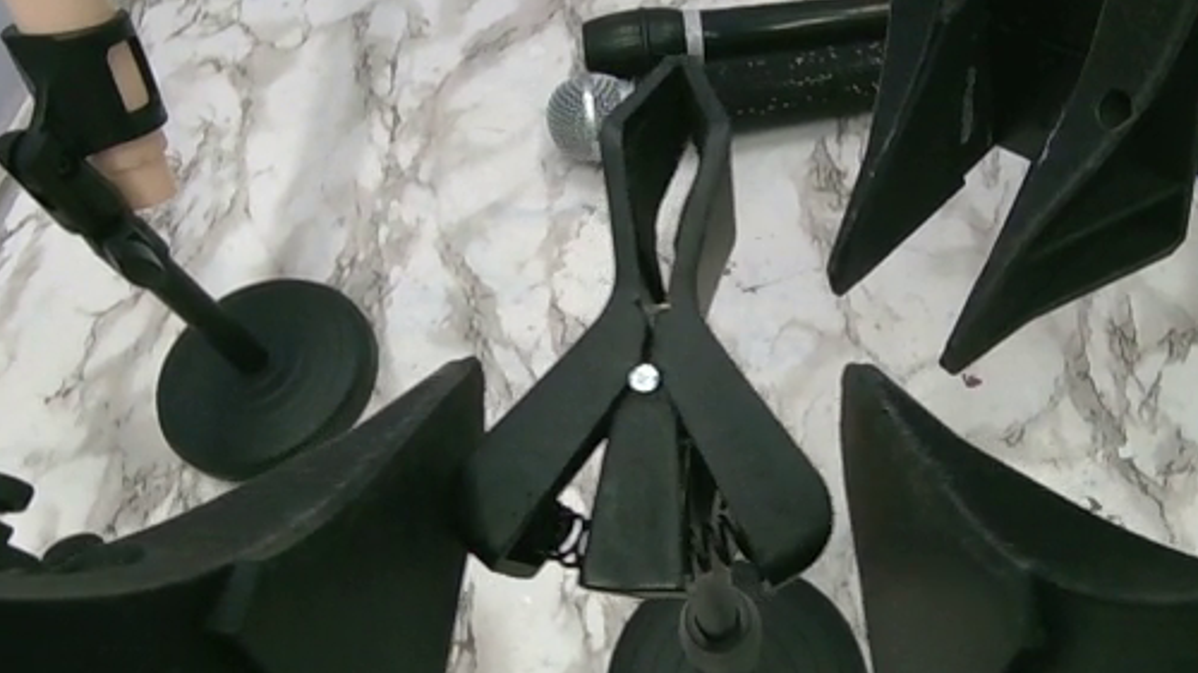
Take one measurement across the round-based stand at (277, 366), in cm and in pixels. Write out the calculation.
Actual size ≈ 11.0 cm
Edges: (162, 425), (367, 322)
Size in pixels = √((367 - 162)² + (425 - 322)²) = 229 px
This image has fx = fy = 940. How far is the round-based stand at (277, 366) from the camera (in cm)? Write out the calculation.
Depth = focal length · actual size / size in pixels = 940 · 11.0 / 229 = 45.2 cm
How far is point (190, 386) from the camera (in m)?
0.474
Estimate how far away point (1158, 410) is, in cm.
44.7
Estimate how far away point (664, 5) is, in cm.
62.3
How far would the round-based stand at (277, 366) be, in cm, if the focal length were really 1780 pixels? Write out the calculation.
Depth = focal length · actual size / size in pixels = 1780 · 11.0 / 229 = 85.5 cm
